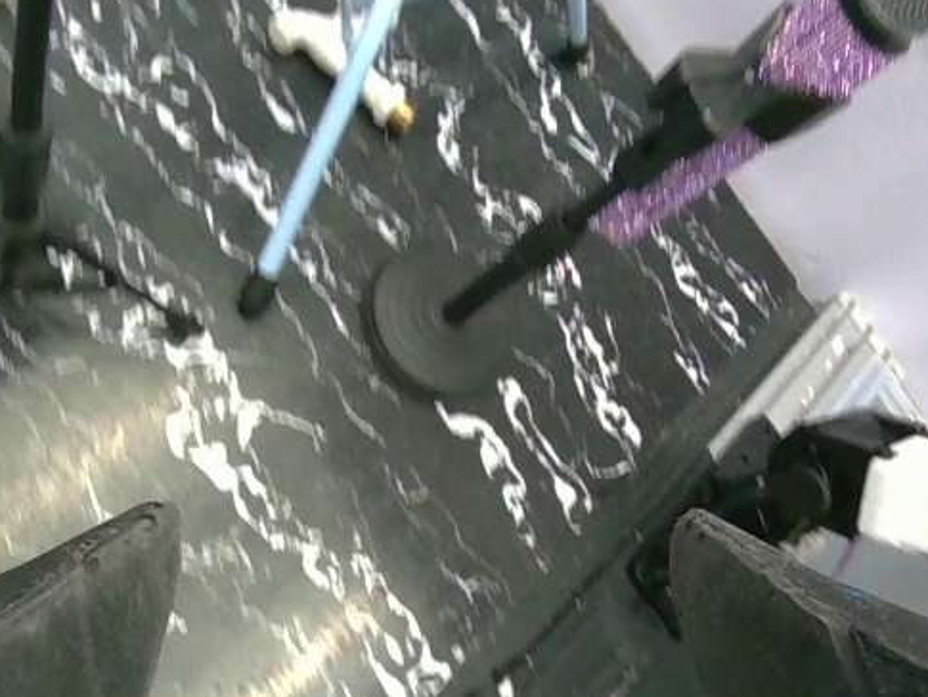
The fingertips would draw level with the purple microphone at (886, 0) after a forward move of 8.4 in.
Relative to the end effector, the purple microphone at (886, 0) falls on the right.
